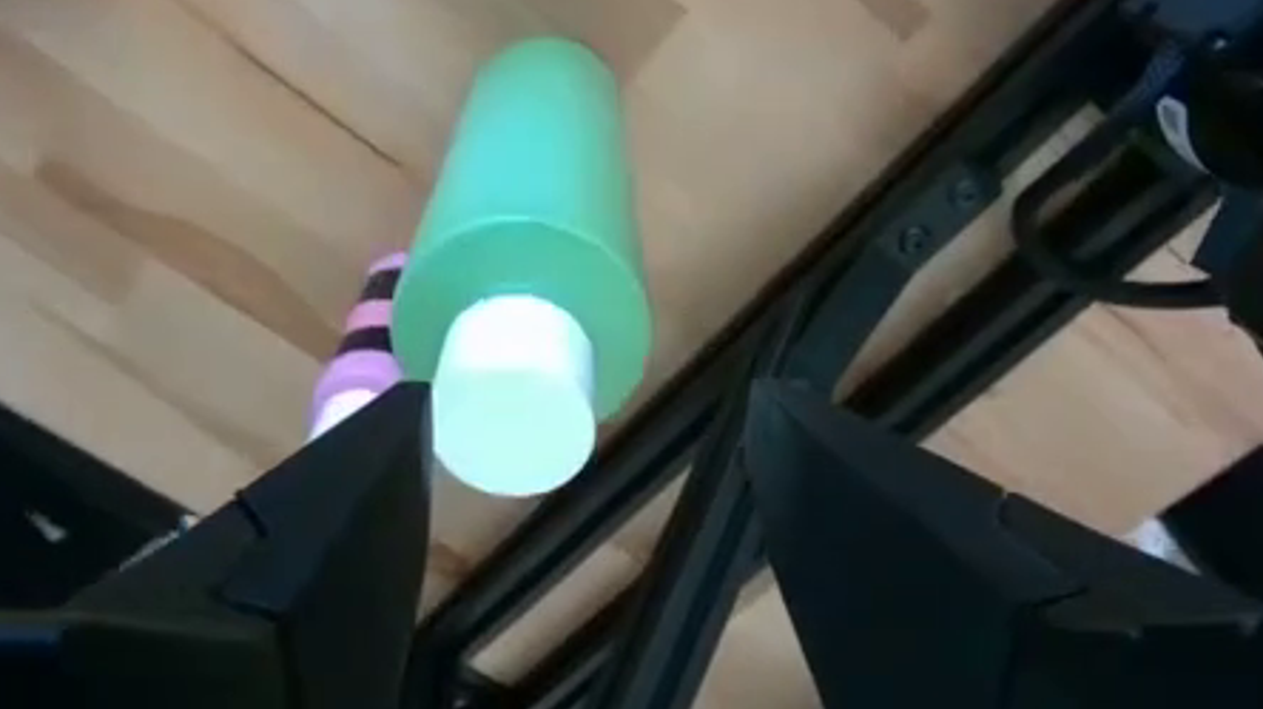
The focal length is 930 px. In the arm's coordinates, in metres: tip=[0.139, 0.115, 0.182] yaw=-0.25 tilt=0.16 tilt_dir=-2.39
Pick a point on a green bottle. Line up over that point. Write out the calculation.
Green bottle: pixel (527, 217)
Where the gripper would land: (617, 24)
Error right in the picture ≈ -0.015 m
Error up in the picture ≈ -0.001 m
Picture right, in the arm's axes = (cos(yaw), sin(yaw)) = (cos(-0.25), sin(-0.25)) = (0.969, -0.247)
Picture up, in the arm's axes = (-sin(yaw), cos(yaw)) = (0.247, 0.969)
Move = error right × picture right + error up × picture up = -0.015 × (0.969, -0.247) + (-0.001) × (0.247, 0.969) = (-0.015, 0.003) m
New position = tip + move = (0.139, 0.115) + (-0.015, 0.003) = (0.124, 0.118) m
Length of the move = √((-0.015)² + 0.003²) = 0.015 m
Lined up before the move (within 0.02 m)? 0.015 < 0.02, so yes
